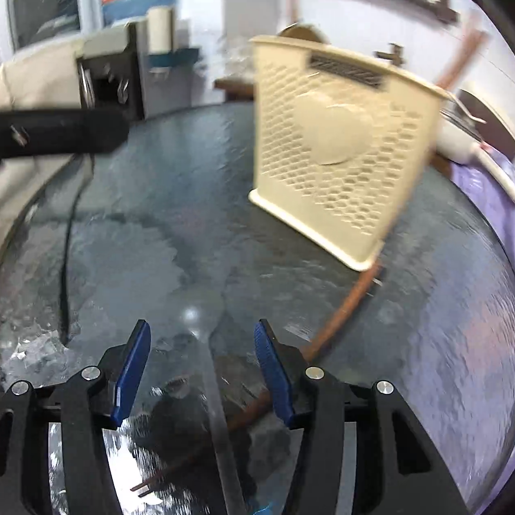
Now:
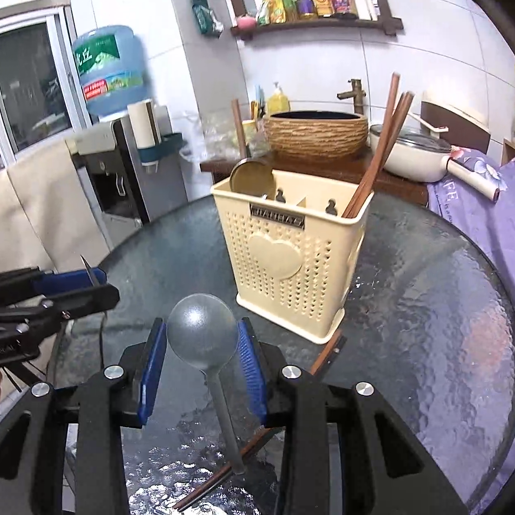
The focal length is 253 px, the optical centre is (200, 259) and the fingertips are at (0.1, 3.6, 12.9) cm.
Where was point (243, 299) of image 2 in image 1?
[260, 196]
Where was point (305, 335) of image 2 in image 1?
[339, 256]
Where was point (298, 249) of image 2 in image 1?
[366, 119]
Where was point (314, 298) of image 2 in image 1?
[371, 198]
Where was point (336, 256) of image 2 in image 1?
[419, 138]
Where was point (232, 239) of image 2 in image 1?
[270, 104]
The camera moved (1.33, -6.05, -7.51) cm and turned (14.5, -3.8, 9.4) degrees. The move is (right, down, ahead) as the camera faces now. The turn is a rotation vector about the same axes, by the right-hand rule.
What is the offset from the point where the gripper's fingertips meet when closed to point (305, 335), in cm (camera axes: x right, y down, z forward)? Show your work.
Same point in image 1: (339, 256)
Lens distortion: significant, but it mostly cancels in the depth
Corrected for the turn = (339, 256) rotated by (-14.5, 3.8, -9.4) degrees = (367, 296)
Parallax in x = 367 - 305 = 62 px
Pixels from centre = 367 - 200 = 167 px
Depth = (focal length * move right - pixels from centre * move ahead) / parallax = (253 * 1.33 - 167 * (-7.51)) / 62 = (336.49 - (-1254.17)) / 62 = 1590.66 / 62 = 25.7 cm
Right of the camera ≈ 11.7 cm
Down from the camera ≈ 8.5 cm
From the fingertips = (right, down, depth) - fingertips = (11.7, 8.5, 25.7) - (0.1, 3.6, 12.9) = (11.6, 4.9, 12.8) cm
Between the fingers? no
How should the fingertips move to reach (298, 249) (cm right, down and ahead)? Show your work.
Same point in image 1: (366, 119)
Lens distortion: too large to triangulate
Depth by eye ≈ 19.4 cm
Right of the camera ≈ 7.9 cm
Down from the camera ≈ -0.8 cm
From the fingertips = (right, down, depth) - fingertips = (7.9, -0.8, 19.4) - (0.1, 3.6, 12.9) = (7.8, -4.4, 6.5) cm
Between the fingers? no
